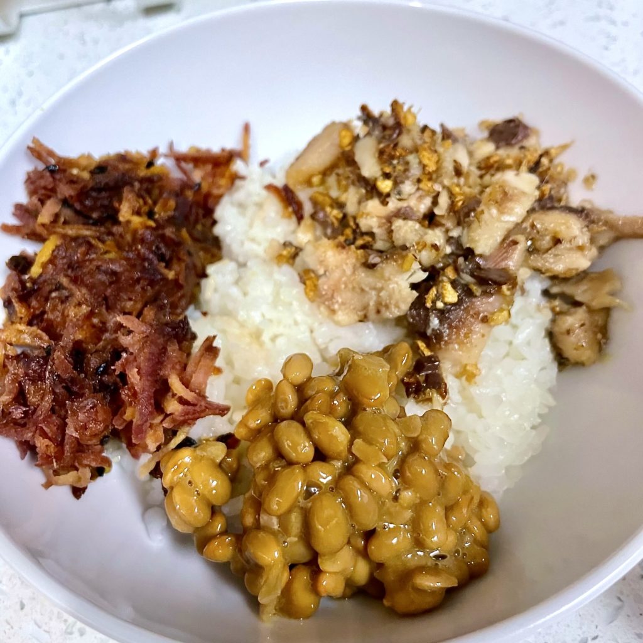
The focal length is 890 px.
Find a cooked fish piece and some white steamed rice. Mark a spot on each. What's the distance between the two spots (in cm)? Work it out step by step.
Cooked fish piece: at (356, 283), depth ≈ 22.5 cm
White steamed rice: at (296, 326), depth ≈ 23.2 cm
Offset in the image plane ≈ 1.9 cm
Depth offset = 23.2 − 22.5 = 0.7 cm
Distance = √(offset in the image plane² + depth offset²) = √(1.9² + 0.7²) = 2.0 cm
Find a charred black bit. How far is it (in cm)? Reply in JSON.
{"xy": [425, 378], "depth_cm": 21.2}
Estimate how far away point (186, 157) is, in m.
0.246
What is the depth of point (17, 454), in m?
0.202
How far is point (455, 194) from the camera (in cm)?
22.2
